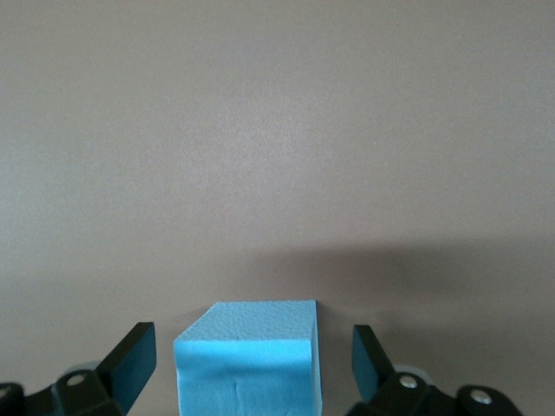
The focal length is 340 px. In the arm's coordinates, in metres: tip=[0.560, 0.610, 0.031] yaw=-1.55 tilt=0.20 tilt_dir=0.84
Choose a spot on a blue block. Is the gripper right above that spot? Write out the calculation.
Blue block: pixel (247, 361)
Spot straight below the gripper: (257, 331)
Error right in the picture ~ 0.003 m
Error up in the picture ~ 0.000 m
Picture right, in the arm's axes = (cos(yaw), sin(yaw)) = (cos(-1.55), sin(-1.55)) = (0.021, -1.000)
Picture up, in the arm's axes = (-sin(yaw), cos(yaw)) = (1.000, 0.021)
Move = error right * picture right + error up * picture up = 0.003 * (0.021, -1.000) + 0.000 * (1.000, 0.021) = (0.000, -0.003) m
New position = tip + move = (0.560, 0.610) + (0.000, -0.003) = (0.560, 0.607) m
Distance to move = sqrt(0.000**2 + (-0.003)**2) = 0.003 m
Lined up (within 0.02 m)? 0.003 < 0.02, so yes
